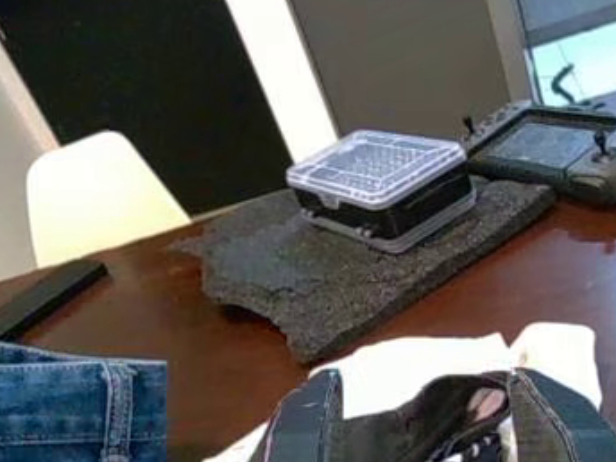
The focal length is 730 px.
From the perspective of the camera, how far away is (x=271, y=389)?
0.485 meters

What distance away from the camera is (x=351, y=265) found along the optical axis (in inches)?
22.04

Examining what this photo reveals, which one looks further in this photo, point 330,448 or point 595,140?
point 595,140

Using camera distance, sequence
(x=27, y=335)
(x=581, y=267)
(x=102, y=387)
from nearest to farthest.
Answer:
(x=102, y=387) → (x=581, y=267) → (x=27, y=335)

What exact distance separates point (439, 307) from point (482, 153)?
0.194m

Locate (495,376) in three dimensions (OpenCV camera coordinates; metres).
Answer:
(0.077, 0.060, 0.291)

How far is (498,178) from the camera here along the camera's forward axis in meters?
0.611

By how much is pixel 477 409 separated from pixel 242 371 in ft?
0.854

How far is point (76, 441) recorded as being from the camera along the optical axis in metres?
0.375

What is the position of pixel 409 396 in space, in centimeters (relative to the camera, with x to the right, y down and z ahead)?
(4.8, 8.0, 34.4)

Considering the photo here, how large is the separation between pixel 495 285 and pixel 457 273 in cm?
4.1

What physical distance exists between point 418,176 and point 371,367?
0.206 metres

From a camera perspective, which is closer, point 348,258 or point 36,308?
point 348,258

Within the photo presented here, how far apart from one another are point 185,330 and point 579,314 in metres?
0.333

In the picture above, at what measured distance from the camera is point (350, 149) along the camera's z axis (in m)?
0.642

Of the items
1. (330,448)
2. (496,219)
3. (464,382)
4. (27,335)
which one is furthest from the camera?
(27,335)

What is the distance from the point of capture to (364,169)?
58.9cm

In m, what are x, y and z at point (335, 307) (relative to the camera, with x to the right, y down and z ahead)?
(0.019, 0.056, 0.522)

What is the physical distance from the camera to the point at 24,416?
0.367 m

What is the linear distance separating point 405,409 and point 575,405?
0.625 ft

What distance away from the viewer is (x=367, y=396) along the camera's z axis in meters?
0.355

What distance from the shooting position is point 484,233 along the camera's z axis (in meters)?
0.533

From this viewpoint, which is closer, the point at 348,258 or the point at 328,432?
the point at 328,432
